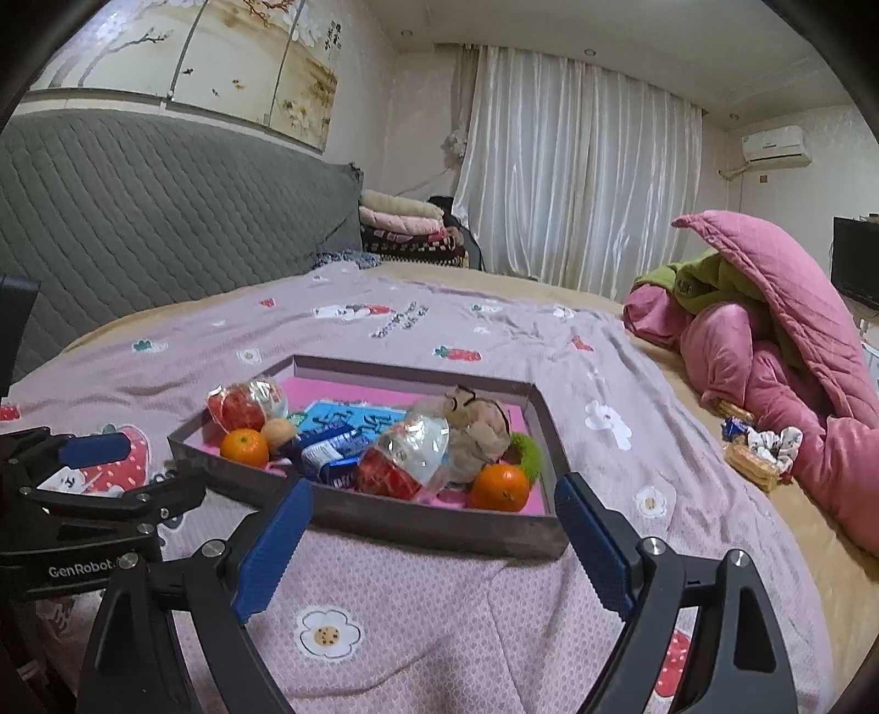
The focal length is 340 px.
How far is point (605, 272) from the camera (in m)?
2.531
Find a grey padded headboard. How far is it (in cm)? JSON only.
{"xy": [206, 206], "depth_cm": 71.0}
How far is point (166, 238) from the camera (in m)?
0.598
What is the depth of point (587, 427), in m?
0.354
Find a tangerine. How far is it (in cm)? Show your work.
Location: (501, 486)
Edges: (472, 484), (530, 489)
Span in the image = √((530 − 472)² + (489 − 484)²) = 58 px
Real span ≈ 3.7 cm
Depth = focal length × real span ÷ span in the image = 340 × 3.7 ÷ 58 = 21.7 cm
